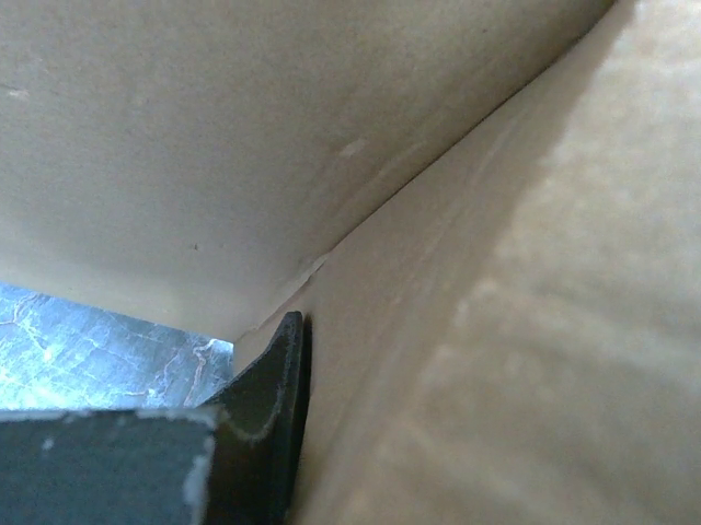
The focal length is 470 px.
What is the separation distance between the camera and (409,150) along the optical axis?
0.352 feet

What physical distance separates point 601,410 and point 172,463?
0.142 ft

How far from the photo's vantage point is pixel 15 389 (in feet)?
0.764

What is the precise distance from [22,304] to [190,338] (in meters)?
0.091

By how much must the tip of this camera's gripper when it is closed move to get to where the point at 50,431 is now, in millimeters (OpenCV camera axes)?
(-8, -7, -117)

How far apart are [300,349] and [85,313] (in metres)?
0.198

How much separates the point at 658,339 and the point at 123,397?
26.8cm

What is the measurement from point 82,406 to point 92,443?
10.16 inches

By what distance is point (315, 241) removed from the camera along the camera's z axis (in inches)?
5.51

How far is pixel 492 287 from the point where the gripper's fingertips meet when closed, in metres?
0.094

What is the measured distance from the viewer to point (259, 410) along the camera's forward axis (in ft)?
0.253

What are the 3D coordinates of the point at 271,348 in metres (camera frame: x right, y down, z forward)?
(-0.019, 0.021, 0.113)

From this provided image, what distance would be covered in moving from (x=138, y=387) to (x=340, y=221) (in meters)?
0.193

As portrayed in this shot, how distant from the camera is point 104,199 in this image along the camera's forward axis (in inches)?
5.14

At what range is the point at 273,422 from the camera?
7.0 cm

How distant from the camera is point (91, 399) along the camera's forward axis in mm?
248

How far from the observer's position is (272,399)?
8.2cm

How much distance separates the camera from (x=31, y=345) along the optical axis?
9.44 inches

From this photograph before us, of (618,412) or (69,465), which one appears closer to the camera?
(69,465)

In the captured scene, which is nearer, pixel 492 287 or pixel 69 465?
pixel 69 465

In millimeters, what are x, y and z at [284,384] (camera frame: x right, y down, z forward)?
(-13, 23, 89)

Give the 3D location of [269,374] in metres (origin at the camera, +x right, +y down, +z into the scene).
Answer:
(-0.016, 0.023, 0.095)

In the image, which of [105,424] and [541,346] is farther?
[541,346]
